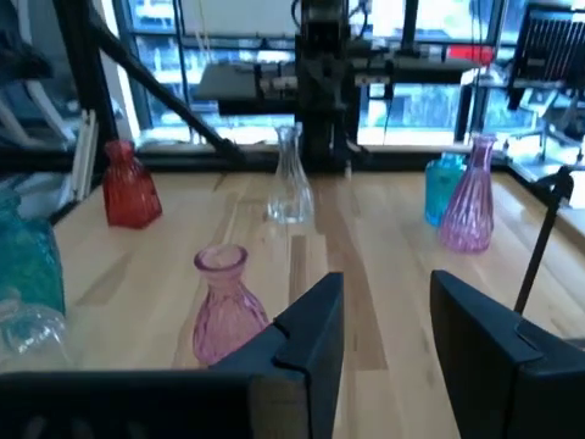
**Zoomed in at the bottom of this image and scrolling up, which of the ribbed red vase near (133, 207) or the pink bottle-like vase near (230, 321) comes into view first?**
the pink bottle-like vase

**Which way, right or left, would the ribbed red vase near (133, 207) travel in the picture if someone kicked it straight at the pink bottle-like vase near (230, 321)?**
right

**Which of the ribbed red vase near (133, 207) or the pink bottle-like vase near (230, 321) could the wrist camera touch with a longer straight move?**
the ribbed red vase

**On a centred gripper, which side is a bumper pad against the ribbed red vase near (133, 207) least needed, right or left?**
right

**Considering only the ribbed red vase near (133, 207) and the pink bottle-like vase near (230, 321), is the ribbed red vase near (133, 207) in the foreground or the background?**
the background

